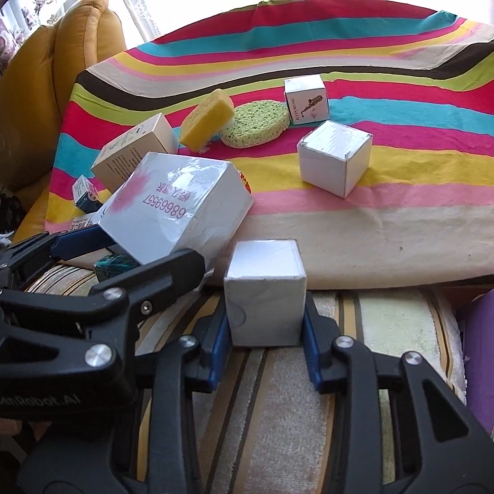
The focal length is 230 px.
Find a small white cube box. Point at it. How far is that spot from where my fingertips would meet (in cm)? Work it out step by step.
Where the fingertips would meet: at (269, 300), depth ≈ 12.9 cm
Small white cube box: at (265, 293), depth ≈ 9.1 cm
Ahead = object depth − fingertip depth = 9.1 − 12.9 = -3.8 cm
Right of the fingertips ≈ -0.2 cm
Down from the fingertips ≈ -1.4 cm
Total distance = √(ahead² + right² + down²) = √((-3.8)² + (-0.2)² + (-1.4)²) = 4.1 cm
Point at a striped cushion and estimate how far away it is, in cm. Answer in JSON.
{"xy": [290, 410], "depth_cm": 7.4}
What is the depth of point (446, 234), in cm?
12.8
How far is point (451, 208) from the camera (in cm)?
13.6
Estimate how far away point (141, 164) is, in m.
0.142
